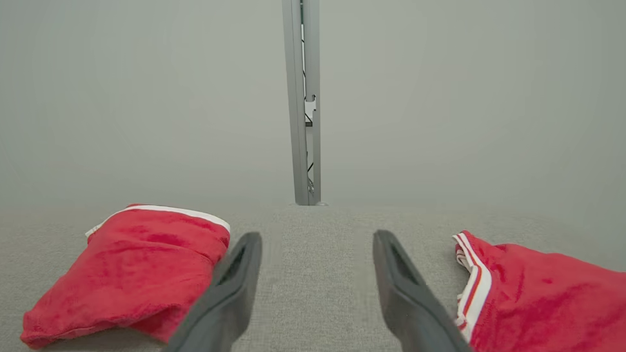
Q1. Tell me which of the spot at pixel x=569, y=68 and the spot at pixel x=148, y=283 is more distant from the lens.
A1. the spot at pixel x=569, y=68

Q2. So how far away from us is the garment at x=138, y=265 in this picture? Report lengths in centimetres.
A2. approx. 26.1cm

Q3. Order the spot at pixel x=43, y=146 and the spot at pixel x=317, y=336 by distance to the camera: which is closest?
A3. the spot at pixel x=317, y=336

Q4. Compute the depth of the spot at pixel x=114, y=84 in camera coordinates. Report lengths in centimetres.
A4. approx. 78.8cm

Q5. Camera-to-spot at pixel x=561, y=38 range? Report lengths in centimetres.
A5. approx. 68.7cm

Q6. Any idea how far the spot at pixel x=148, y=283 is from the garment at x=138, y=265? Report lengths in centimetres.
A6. approx. 2.4cm

